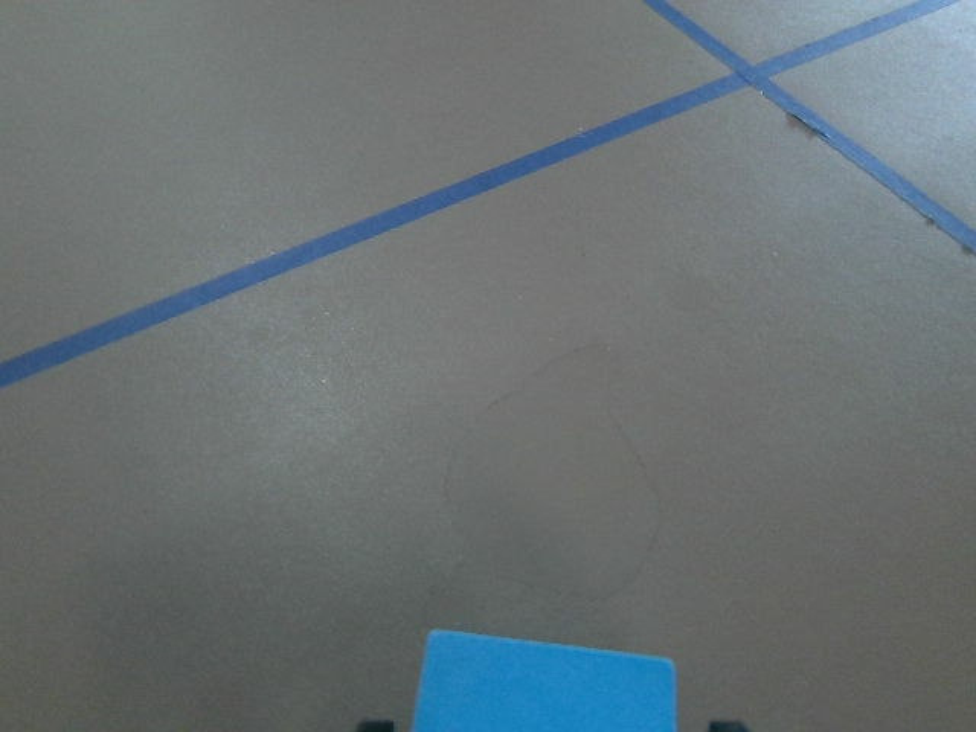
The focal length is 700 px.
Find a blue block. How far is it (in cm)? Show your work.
Position in the image: (482, 685)
Opposite edges: (421, 681), (674, 681)
Size in pixels = 674 - 421 = 253 px
Actual size ≈ 5.1 cm
Depth = focal length * actual size / size in pixels = 700 * 5.1 / 253 = 14.1 cm
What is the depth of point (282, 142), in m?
0.303
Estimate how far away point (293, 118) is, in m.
0.312
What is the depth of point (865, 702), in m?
0.185
